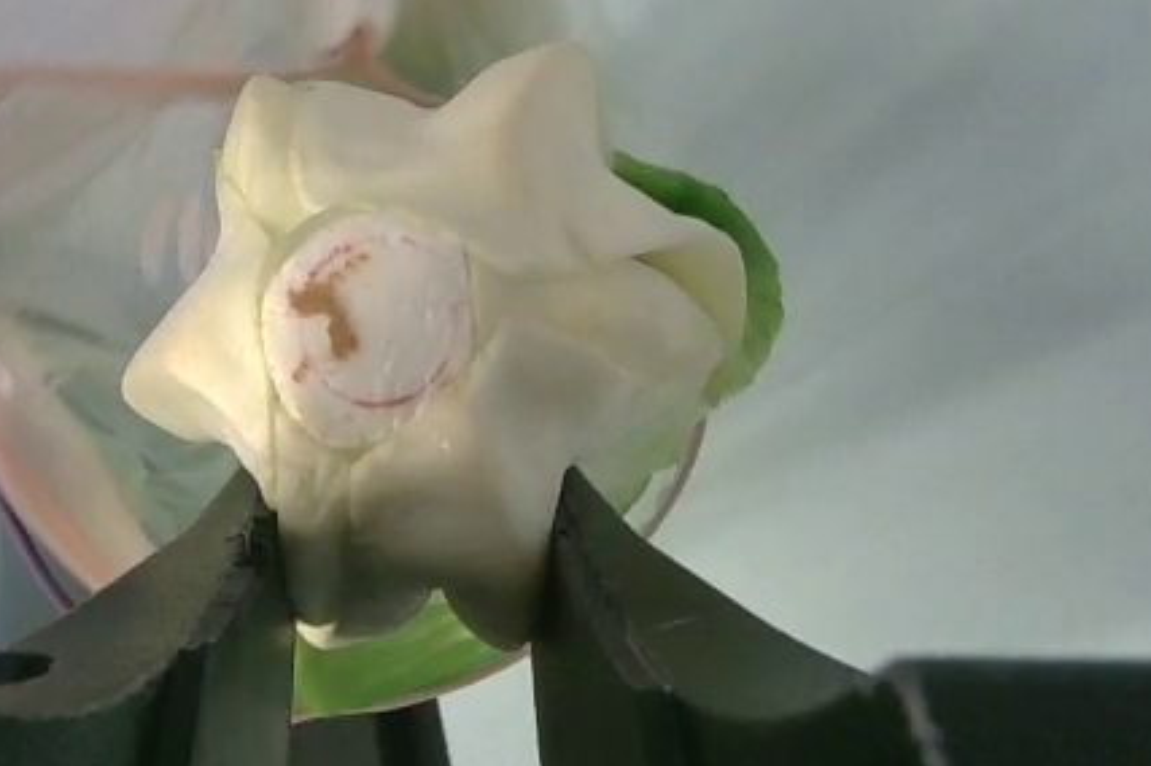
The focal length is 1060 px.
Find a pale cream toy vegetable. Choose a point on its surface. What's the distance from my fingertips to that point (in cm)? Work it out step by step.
Where the fingertips would meet: pixel (419, 466), depth: about 14.9 cm
Pale cream toy vegetable: pixel (419, 330), depth: about 11.6 cm
Forward = object depth - fingertip depth = 11.6 - 14.9 = -3.3 cm
Right of the fingertips: about 0.0 cm
Down from the fingertips: about -1.9 cm
Straight-line distance = sqrt(forward^2 + right^2 + down^2) = sqrt((-3.3)^2 + 0.0^2 + (-1.9)^2) = 3.8 cm
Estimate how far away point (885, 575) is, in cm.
31.5
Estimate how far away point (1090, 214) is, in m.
0.294
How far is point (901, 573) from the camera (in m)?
0.311
